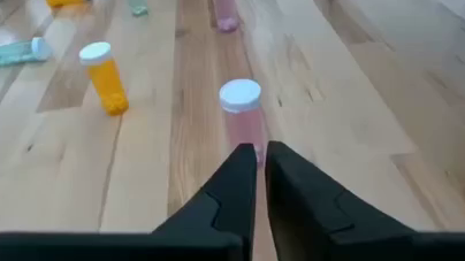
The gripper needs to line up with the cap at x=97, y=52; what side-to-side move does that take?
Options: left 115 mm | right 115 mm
left 115 mm
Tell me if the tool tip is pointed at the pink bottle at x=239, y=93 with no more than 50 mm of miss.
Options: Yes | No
Yes
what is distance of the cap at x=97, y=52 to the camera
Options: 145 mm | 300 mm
300 mm
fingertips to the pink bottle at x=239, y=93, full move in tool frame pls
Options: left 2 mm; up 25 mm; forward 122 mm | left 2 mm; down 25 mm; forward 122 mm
left 2 mm; down 25 mm; forward 122 mm
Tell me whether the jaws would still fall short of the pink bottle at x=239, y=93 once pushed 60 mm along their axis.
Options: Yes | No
Yes
